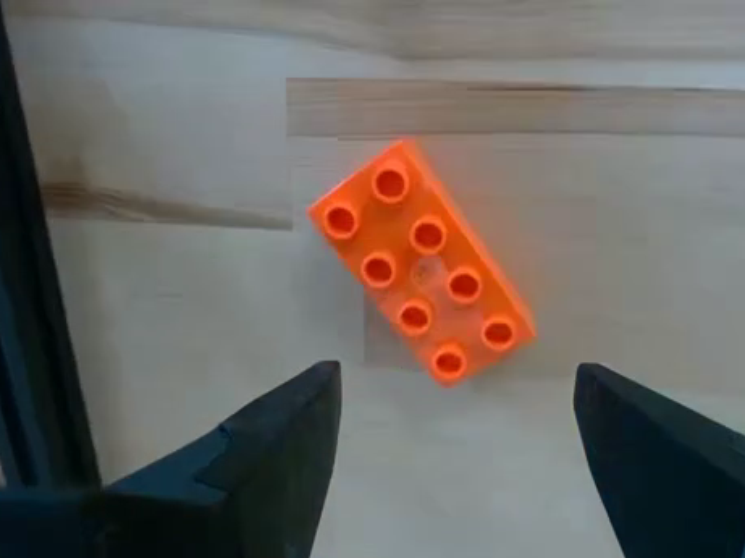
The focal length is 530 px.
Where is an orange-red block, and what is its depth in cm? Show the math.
Pixel: (422, 283)
Edges: (356, 174), (494, 363)
Apparent size = √((494 − 356)² + (363 − 174)²) = 234 px
Actual size ≈ 6.4 cm
Depth = focal length × actual size ÷ apparent size = 530 × 6.4 ÷ 234 = 14.5 cm
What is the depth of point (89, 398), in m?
0.20
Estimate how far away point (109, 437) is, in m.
0.20
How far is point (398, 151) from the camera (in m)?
0.13
